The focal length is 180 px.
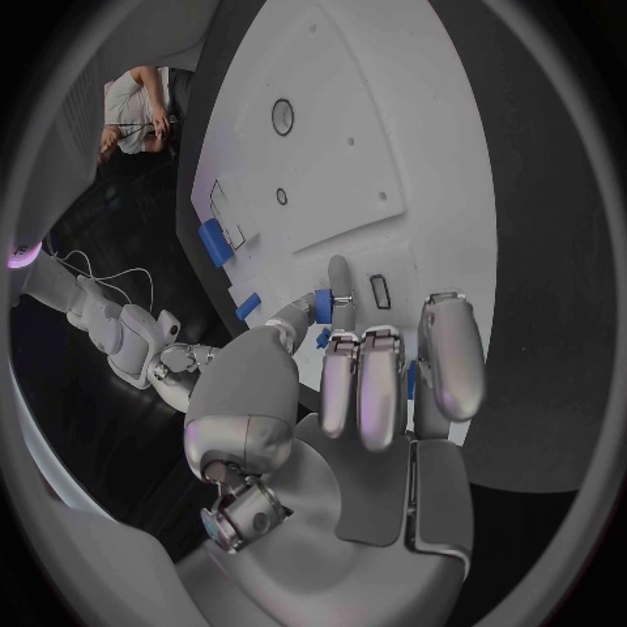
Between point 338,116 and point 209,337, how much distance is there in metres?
1.14

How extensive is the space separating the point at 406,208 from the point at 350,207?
3.3cm

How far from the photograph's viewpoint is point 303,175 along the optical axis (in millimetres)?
106

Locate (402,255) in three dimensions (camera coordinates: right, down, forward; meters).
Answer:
(0.050, -0.028, 0.096)

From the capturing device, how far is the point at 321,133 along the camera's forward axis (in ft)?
0.27

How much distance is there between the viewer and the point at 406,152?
0.07 metres

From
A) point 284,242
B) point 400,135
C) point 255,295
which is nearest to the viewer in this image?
point 400,135

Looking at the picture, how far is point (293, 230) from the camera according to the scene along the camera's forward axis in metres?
0.14

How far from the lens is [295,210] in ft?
0.41

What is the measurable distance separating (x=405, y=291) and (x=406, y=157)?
0.210ft

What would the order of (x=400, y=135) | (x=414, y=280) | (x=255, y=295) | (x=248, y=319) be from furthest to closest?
1. (x=248, y=319)
2. (x=255, y=295)
3. (x=414, y=280)
4. (x=400, y=135)

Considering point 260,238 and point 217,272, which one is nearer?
point 260,238

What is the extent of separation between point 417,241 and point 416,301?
0.03 metres

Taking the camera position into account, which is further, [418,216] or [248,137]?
[248,137]

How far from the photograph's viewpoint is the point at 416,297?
0.10 m

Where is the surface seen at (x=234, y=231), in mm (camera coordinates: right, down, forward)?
(-93, -75, 182)

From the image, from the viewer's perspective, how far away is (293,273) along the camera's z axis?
0.548 feet

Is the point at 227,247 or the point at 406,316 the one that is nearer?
the point at 406,316

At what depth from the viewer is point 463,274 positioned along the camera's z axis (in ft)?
0.27

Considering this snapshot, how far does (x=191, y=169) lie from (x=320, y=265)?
27.2cm

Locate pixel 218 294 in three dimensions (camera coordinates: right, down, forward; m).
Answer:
(-0.262, -0.044, 0.435)

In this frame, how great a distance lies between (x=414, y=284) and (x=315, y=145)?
0.300ft

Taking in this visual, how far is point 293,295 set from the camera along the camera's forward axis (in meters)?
0.20
